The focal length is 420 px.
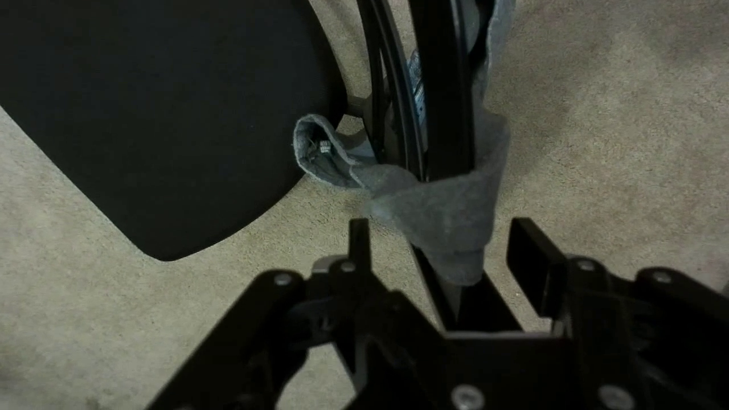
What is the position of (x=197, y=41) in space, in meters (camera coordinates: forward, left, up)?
(0.508, 0.207, 0.200)

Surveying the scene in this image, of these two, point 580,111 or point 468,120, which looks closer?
point 468,120

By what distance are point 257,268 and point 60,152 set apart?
72.3cm

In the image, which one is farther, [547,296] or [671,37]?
[671,37]

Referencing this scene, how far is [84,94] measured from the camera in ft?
1.781

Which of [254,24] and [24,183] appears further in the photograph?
[24,183]

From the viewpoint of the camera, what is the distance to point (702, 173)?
100.7 cm

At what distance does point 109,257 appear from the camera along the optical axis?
1.280m

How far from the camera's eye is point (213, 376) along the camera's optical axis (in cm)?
8.2

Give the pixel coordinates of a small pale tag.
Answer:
[324, 146]

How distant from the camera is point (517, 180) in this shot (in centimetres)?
106.9

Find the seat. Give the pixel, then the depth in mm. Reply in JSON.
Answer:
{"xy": [171, 113], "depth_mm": 548}

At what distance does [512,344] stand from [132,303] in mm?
1515

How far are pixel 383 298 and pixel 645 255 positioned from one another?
126.0 centimetres

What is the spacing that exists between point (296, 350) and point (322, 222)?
41.32 inches

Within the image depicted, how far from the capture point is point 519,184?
1073 millimetres

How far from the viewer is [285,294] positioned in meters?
0.109

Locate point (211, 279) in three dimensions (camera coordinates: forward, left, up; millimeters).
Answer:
(1284, 481, -228)

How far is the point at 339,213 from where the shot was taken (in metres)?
1.145
